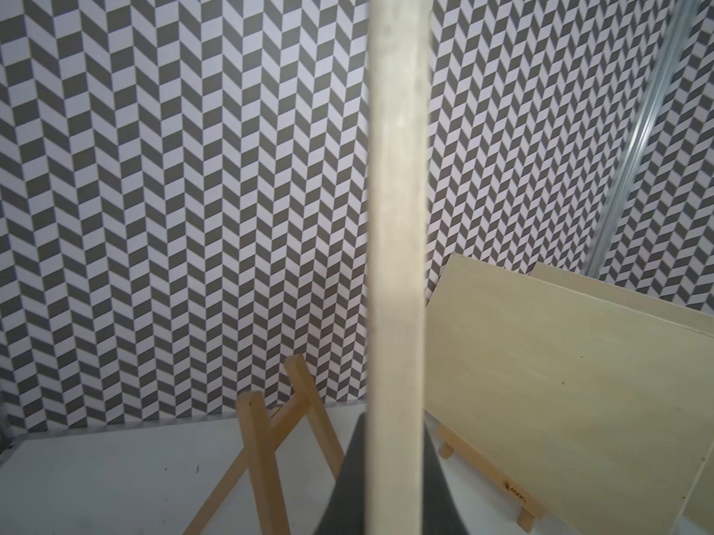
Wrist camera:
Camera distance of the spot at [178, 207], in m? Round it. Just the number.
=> 0.48
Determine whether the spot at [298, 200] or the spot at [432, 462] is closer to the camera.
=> spot at [432, 462]
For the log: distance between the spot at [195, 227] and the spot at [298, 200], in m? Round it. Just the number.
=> 0.18
